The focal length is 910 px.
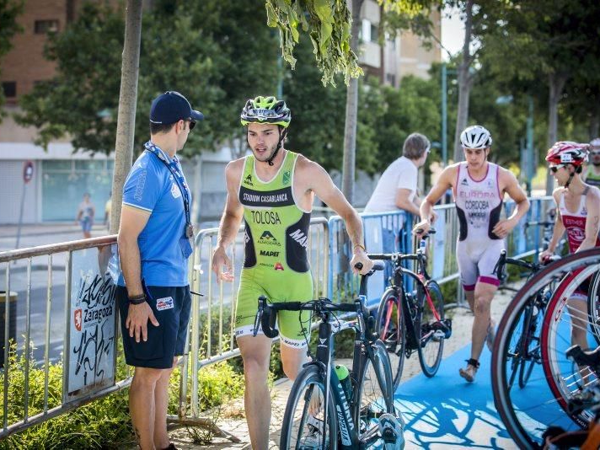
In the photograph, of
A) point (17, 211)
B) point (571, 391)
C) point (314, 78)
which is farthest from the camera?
point (17, 211)

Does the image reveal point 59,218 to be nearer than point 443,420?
No

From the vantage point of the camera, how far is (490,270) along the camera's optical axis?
7871 millimetres

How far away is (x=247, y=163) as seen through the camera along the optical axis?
17.3 feet

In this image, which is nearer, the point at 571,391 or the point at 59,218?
the point at 571,391

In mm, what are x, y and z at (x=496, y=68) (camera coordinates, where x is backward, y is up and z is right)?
(-18157, 3122, 3929)

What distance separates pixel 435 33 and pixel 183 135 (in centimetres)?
1401

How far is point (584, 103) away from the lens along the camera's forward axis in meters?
30.1

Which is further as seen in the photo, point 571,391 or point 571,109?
point 571,109

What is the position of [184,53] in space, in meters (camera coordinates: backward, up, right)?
(-32.11, 6.03, -4.05)

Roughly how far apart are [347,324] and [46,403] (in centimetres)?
171

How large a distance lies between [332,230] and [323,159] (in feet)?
105

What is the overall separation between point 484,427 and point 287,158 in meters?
2.54

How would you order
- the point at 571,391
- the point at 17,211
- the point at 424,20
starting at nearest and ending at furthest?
the point at 571,391 < the point at 424,20 < the point at 17,211

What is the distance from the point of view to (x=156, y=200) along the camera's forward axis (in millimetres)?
4834

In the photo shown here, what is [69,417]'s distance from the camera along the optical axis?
5599mm

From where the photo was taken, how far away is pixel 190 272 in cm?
613

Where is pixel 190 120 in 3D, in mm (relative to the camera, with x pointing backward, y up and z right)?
(-5184, 591, -620)

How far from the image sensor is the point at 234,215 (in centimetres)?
554

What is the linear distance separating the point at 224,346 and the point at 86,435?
1.72m

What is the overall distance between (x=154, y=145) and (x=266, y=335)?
122 cm

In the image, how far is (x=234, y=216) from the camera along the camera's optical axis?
5.54 m

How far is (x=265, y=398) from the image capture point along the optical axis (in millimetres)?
4987
